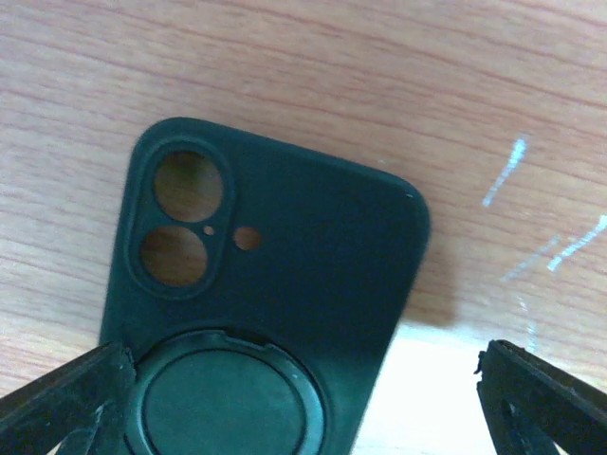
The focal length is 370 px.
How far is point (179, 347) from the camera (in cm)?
9.6
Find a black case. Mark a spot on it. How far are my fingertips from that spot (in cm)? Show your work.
Where the fingertips would meet: pixel (305, 364), depth ~ 9.5 cm
Black case: pixel (258, 357), depth ~ 9.6 cm
Forward = object depth - fingertip depth = 9.6 - 9.5 = 0.1 cm
Right of the fingertips ~ -1.2 cm
Down from the fingertips ~ -0.1 cm
Total distance = sqrt(forward**2 + right**2 + down**2) = sqrt(0.1**2 + (-1.2)**2 + (-0.1)**2) = 1.2 cm
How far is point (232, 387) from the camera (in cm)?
9.8
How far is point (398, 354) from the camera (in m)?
0.110
